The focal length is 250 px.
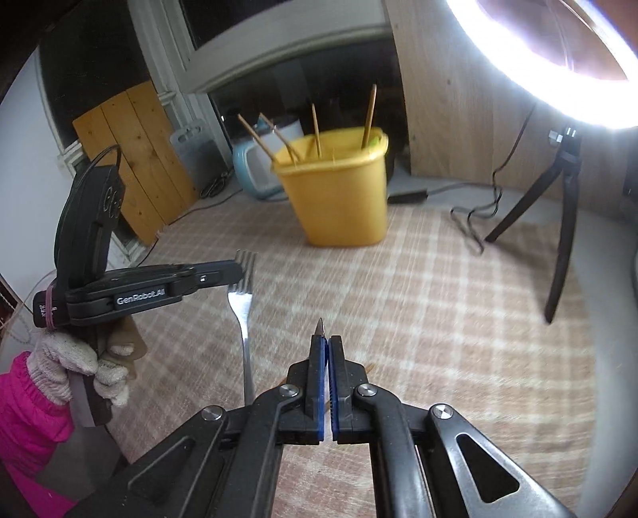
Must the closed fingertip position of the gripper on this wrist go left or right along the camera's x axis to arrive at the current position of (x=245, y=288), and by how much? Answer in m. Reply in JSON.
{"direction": "left", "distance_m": 0.068}

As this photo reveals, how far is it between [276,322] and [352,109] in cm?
53.6

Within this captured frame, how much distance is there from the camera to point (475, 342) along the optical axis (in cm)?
20.1

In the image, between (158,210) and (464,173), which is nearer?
(464,173)

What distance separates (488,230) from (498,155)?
0.624 feet

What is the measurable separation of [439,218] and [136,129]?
75.4 cm

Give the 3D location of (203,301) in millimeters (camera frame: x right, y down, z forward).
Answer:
(-180, 39, 345)

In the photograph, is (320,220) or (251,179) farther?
(251,179)

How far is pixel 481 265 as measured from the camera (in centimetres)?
25.9

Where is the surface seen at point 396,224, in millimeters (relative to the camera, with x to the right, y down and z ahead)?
(113, -78, 354)

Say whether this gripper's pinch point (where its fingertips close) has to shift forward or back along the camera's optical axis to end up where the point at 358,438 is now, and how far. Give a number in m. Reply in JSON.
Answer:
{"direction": "back", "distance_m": 0.065}

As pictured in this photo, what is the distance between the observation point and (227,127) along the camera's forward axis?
2.190 feet

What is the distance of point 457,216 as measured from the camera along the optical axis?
33.1 cm

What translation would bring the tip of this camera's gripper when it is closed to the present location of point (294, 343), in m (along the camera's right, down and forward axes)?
(-0.030, 0.037, 0.131)

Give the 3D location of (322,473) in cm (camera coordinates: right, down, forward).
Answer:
(0.1, 17.0, 16.1)

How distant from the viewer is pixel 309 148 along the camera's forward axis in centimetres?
33.4

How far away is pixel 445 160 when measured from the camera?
39.9 cm

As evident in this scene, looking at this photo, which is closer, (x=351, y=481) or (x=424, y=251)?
(x=351, y=481)

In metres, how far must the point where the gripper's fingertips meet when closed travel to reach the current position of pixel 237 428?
0.073

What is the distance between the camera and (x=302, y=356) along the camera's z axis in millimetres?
247

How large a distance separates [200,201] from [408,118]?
60.5 centimetres

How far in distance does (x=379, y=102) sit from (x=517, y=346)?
566 millimetres

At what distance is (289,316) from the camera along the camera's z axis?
0.286m

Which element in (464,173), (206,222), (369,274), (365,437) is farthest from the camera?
(206,222)

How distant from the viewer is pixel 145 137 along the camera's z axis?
0.465 meters

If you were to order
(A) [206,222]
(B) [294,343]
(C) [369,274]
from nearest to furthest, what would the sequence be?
(B) [294,343] → (C) [369,274] → (A) [206,222]

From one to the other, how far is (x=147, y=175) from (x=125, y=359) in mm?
603
